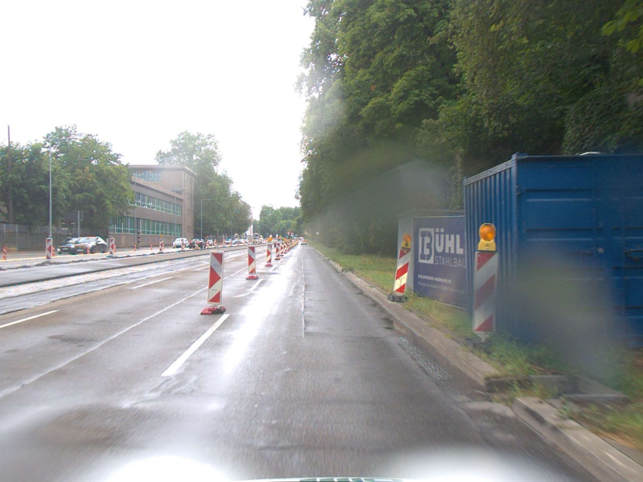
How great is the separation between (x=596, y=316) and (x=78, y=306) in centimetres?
1067

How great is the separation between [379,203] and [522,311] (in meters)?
36.5

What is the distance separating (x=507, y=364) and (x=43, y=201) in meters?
64.1

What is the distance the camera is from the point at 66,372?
7.44 metres

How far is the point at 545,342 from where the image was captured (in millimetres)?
8138

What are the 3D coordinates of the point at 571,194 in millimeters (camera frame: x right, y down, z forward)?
(3186, -570, 8283)

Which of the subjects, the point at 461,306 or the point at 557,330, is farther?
the point at 461,306

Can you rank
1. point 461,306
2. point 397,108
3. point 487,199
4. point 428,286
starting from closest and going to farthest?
point 487,199
point 461,306
point 428,286
point 397,108

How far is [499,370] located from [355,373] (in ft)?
5.29

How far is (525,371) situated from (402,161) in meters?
21.8

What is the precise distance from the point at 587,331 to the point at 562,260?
36.4 inches

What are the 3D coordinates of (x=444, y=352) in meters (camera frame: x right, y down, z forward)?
(1.71, 1.47, 9.02)

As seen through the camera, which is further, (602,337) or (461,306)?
(461,306)

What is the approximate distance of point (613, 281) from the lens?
27.0 ft

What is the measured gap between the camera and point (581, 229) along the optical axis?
8281mm

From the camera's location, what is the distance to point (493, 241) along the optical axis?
9.54 meters

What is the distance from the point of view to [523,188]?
8203 mm

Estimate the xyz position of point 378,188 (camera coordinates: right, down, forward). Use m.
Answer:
(3.91, -3.44, 44.56)

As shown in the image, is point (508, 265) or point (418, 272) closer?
point (508, 265)

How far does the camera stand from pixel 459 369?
8214 mm

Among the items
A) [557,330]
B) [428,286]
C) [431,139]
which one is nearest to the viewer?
[557,330]

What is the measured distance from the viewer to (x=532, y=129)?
18.3 metres

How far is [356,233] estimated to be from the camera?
5161 cm
